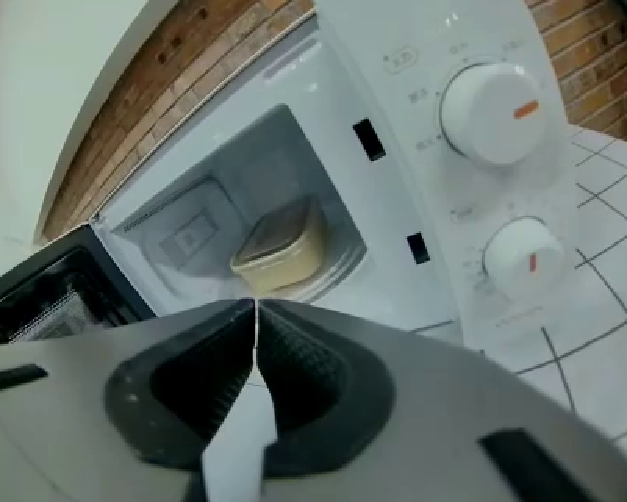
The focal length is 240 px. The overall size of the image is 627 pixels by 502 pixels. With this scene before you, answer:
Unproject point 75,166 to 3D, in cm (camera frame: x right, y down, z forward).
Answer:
(-122.9, -37.6, 78.4)

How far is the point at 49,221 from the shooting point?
47.56 inches

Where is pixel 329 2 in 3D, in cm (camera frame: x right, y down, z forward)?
(1.3, -9.5, 6.3)

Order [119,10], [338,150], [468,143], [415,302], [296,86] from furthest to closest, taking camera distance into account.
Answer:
[119,10] → [415,302] → [338,150] → [296,86] → [468,143]

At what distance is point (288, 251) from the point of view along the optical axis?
260mm

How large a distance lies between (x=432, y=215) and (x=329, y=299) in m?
0.148

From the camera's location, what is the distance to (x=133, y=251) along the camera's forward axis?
26.3cm

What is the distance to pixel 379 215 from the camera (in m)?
0.153

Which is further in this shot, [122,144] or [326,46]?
[122,144]

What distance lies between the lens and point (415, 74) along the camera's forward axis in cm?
7.7

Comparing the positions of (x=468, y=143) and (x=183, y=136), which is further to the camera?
(x=183, y=136)

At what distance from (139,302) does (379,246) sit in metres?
0.303

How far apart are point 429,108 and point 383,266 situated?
11.4 centimetres

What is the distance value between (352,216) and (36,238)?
2.668 m

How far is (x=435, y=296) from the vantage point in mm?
184

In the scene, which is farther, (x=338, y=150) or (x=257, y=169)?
(x=257, y=169)

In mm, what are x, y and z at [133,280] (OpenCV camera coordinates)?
(-235, 53, 265)

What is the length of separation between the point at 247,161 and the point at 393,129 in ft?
1.309

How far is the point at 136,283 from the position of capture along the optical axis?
0.880ft

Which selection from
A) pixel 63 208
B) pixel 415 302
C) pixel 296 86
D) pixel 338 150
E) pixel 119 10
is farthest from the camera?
pixel 63 208

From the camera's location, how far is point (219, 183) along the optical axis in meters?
0.455

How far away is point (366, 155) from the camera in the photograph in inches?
5.17

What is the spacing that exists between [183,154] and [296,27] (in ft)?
0.394
